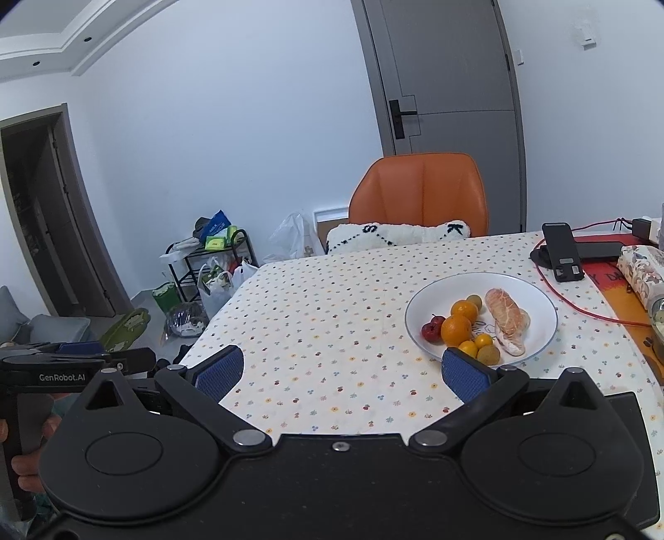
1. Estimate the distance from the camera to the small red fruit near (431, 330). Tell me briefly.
Maybe 15.1 in.
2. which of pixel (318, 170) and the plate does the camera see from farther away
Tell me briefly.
pixel (318, 170)
